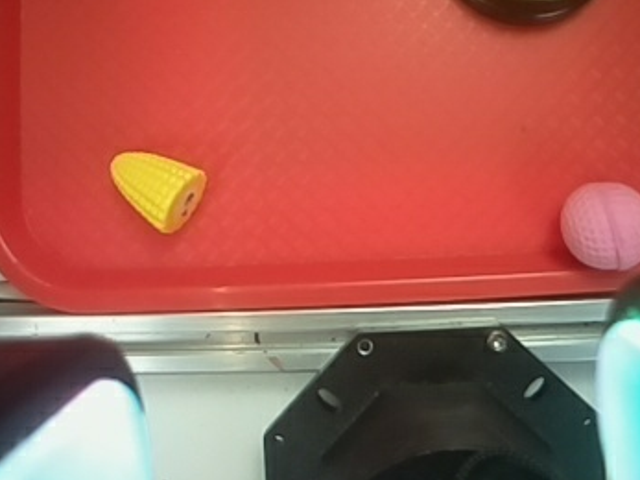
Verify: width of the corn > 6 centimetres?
No

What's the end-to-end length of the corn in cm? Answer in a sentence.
In real life, the corn is about 4.3 centimetres long.

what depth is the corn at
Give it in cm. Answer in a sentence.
The corn is at a depth of 26.8 centimetres.

